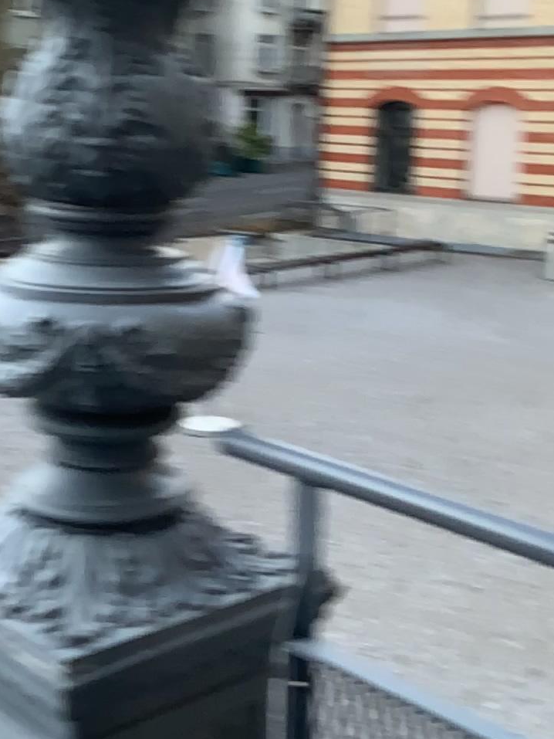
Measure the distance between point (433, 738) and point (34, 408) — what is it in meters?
0.61

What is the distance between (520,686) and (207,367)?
52 centimetres

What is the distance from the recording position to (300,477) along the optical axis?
1.42 metres

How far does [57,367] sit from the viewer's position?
145cm

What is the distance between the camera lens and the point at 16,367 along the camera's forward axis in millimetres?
1455

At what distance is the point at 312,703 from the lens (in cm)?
145

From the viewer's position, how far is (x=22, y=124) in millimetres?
1435

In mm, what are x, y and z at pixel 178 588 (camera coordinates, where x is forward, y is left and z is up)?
(1546, 124, -274)

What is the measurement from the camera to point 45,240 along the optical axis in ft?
4.99

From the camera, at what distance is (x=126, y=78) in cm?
146

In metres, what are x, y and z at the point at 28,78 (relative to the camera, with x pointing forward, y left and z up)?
(1.46, 0.30, 0.35)

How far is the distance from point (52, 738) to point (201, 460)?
0.39 metres

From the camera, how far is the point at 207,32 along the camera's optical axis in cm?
149

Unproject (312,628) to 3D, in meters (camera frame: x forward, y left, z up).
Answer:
(1.46, -0.04, -0.30)

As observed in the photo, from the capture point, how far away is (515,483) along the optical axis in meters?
1.31
